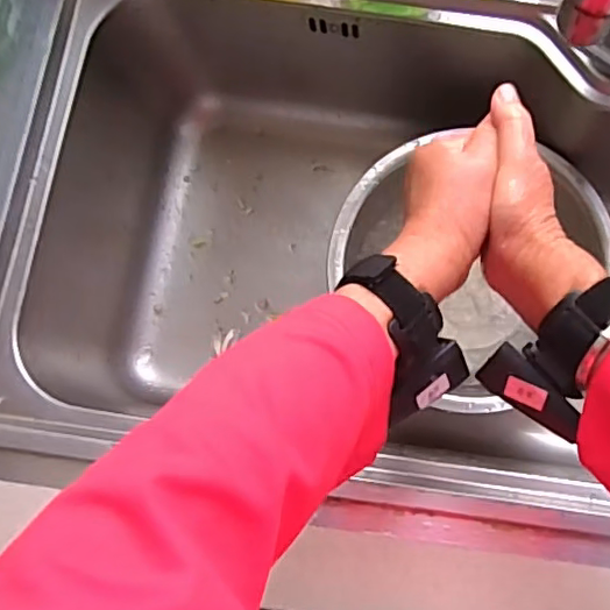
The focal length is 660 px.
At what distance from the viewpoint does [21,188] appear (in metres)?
0.590

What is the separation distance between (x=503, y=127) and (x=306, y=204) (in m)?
0.400

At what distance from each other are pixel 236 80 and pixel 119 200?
18.3 cm

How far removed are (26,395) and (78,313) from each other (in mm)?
127

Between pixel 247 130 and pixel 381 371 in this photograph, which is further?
pixel 247 130

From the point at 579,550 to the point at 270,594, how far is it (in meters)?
0.230

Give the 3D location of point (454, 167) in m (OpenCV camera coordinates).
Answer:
(0.091, -0.082, 0.382)

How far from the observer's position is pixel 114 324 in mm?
730

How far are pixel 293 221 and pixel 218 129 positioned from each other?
13.5cm

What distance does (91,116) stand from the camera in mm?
654

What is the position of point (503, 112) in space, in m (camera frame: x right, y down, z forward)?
(0.123, -0.118, 0.389)

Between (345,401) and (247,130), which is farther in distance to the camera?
(247,130)

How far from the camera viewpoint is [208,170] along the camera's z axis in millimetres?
781

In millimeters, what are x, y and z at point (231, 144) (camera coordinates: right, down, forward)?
(-77, -183, 783)

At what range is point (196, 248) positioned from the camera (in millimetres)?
774

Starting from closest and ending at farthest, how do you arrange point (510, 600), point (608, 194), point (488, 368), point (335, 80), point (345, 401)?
point (345, 401), point (488, 368), point (510, 600), point (608, 194), point (335, 80)

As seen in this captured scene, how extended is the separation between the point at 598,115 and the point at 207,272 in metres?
0.448

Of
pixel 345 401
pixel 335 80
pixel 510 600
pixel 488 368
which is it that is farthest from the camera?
pixel 335 80

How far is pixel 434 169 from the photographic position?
1.269 ft

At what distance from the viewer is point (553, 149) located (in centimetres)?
62.8

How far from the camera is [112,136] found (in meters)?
0.689

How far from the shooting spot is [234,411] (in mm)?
270
